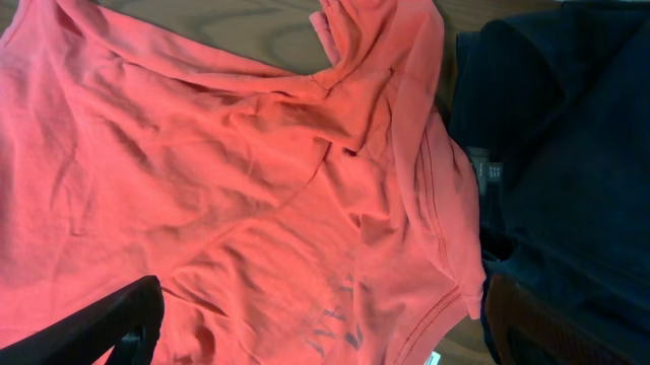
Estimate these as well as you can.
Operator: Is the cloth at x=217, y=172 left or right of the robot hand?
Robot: left
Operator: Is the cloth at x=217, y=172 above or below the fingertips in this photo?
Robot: above
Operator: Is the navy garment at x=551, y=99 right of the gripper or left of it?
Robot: right
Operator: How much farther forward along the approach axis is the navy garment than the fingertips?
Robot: 16.7 cm
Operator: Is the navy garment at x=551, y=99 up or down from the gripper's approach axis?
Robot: up
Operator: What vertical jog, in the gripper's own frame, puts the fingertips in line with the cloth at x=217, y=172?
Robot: down 6.2 cm
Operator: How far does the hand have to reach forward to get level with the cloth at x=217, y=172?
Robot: 24.0 cm
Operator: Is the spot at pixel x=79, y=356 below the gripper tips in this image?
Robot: yes
